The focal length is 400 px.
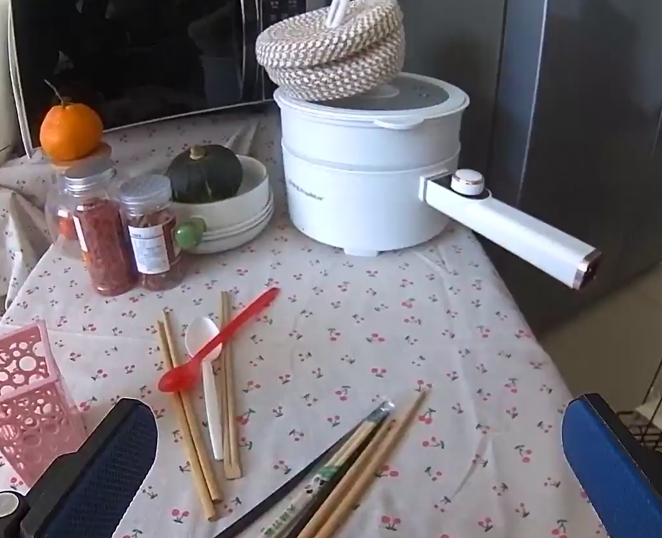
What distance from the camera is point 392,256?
57.9 centimetres

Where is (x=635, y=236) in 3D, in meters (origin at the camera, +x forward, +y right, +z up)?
(0.888, 0.653, 0.067)

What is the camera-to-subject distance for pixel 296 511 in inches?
12.16

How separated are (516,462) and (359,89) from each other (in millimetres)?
388

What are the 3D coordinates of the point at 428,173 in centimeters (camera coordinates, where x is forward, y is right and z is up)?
(51.4, 10.6, 10.4)

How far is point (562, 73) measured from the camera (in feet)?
1.817

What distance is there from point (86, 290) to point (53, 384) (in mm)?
273

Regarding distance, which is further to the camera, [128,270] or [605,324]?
[605,324]

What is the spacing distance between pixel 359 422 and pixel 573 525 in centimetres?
18.9

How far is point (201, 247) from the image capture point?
0.557 m

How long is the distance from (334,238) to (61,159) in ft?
1.170

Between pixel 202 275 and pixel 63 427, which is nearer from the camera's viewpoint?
pixel 63 427

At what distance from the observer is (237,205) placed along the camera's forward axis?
0.550m

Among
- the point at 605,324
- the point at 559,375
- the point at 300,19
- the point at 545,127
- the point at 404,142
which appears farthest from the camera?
the point at 605,324

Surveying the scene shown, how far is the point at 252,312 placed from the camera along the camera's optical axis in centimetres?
49.1

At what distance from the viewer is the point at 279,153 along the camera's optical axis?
0.831 m

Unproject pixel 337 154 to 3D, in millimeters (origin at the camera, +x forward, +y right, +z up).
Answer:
(502, 7, 121)

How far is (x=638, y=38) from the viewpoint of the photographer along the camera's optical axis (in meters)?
0.598

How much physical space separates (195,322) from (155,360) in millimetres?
64

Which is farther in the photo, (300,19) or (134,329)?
(300,19)

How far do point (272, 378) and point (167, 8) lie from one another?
0.528 metres

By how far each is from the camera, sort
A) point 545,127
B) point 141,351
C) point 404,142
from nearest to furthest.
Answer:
point 141,351
point 404,142
point 545,127

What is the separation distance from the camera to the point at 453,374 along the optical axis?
418 millimetres
